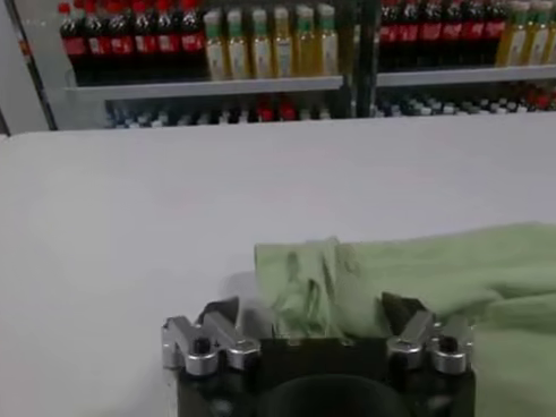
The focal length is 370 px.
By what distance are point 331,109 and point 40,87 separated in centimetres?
93.6

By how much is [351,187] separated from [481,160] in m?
0.173

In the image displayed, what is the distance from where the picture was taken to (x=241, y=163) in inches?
17.59

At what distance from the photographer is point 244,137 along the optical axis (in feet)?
1.712

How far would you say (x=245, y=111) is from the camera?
54.87 inches

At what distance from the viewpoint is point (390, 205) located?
351 mm

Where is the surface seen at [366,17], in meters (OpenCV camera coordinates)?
(0.250, -0.538, 1.051)

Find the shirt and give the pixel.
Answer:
(318, 278)

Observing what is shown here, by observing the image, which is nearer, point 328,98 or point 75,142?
point 75,142

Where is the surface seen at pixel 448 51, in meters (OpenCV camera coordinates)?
(0.563, -0.514, 1.210)

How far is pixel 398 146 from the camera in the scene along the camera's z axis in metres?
0.478

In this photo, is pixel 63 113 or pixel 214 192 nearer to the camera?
pixel 214 192

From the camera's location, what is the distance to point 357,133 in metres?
0.523

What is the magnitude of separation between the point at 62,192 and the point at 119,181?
5.7 centimetres

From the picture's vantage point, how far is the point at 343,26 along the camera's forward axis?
114.6cm

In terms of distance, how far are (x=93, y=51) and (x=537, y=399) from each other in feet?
4.353

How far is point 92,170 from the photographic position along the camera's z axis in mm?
449

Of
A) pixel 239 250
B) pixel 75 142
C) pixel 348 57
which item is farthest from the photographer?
pixel 348 57
